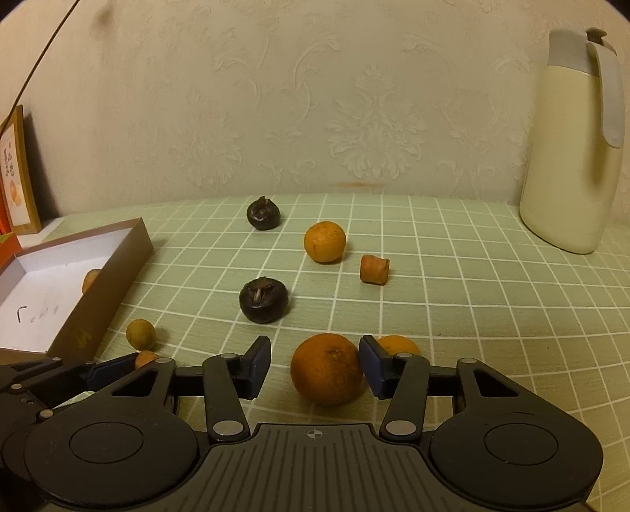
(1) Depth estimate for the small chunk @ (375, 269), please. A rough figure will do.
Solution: about 24 cm
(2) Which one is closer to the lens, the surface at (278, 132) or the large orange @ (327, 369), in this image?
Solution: the large orange @ (327, 369)
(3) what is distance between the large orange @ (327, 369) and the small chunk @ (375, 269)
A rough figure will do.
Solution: about 11 cm
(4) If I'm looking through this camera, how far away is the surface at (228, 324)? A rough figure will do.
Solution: about 23 cm
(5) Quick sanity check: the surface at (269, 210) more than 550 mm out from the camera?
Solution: no
